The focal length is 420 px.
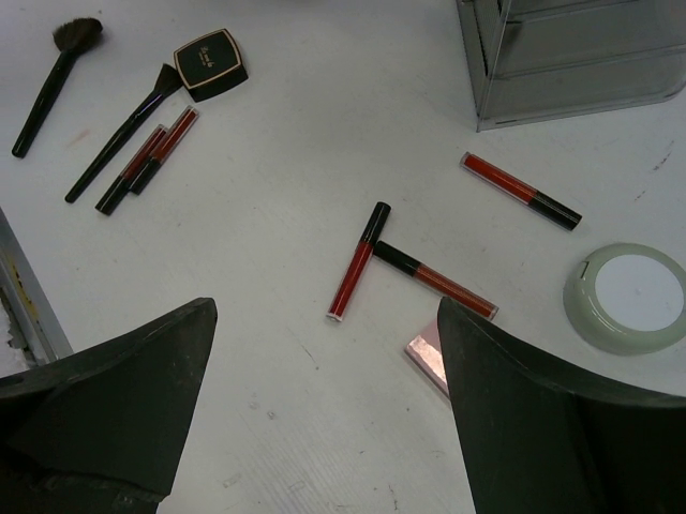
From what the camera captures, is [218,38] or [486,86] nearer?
[486,86]

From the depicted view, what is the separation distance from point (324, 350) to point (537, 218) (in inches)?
7.79

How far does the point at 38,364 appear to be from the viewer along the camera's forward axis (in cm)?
36.0

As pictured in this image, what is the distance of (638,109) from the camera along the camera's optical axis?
35.2 centimetres

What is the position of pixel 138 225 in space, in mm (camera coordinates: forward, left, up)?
(389, 191, 35)

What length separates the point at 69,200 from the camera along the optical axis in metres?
0.407

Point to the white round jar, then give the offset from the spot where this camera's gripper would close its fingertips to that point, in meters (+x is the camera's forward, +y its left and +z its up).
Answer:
(631, 295), offset (0.125, -0.197, -0.004)

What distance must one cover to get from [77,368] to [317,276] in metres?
0.263

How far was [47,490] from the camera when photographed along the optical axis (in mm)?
69

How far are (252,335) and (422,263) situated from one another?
0.146m

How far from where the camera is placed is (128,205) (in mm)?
400

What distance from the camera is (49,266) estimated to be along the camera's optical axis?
1.277 ft

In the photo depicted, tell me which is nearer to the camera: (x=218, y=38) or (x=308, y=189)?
(x=308, y=189)

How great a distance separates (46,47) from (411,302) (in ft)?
1.744

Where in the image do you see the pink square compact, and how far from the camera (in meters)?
[429,347], 0.303 meters

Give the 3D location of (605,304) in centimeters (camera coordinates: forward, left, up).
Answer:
(27.5, -17.3, -2.7)

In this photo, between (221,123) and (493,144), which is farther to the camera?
(221,123)

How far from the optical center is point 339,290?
0.330 meters

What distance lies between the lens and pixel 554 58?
0.972ft
